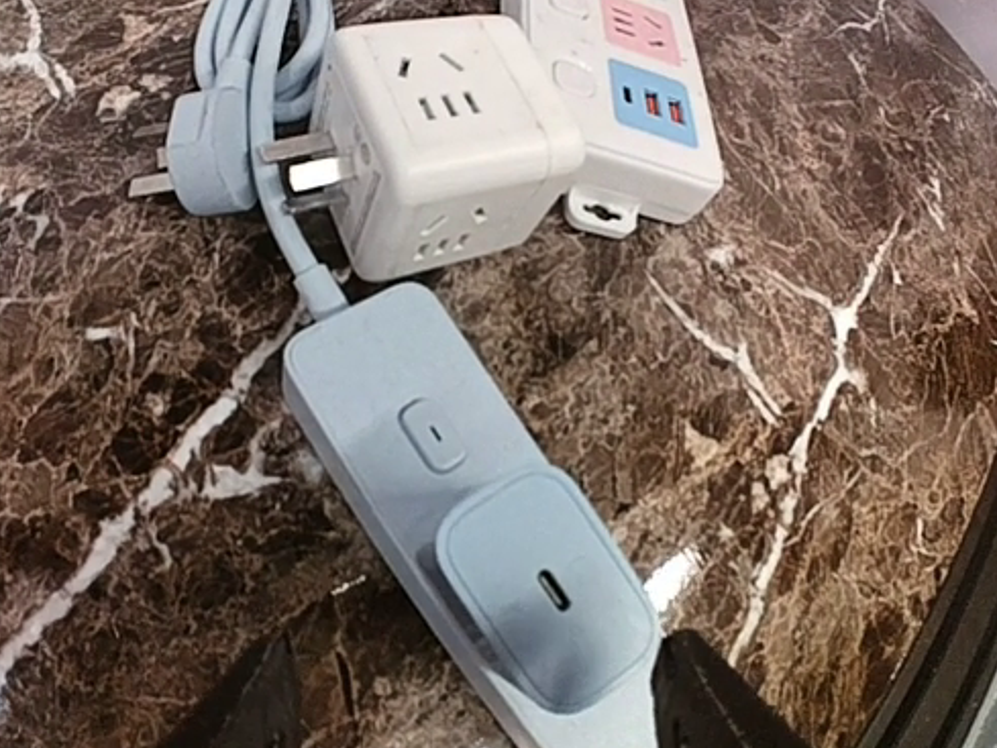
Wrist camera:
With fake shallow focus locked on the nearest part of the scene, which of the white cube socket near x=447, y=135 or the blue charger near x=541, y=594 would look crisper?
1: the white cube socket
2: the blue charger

2

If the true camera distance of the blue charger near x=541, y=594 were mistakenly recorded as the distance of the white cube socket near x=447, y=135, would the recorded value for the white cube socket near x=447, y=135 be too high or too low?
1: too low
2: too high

1

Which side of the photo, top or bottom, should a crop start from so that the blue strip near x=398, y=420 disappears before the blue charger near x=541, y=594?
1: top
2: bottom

1

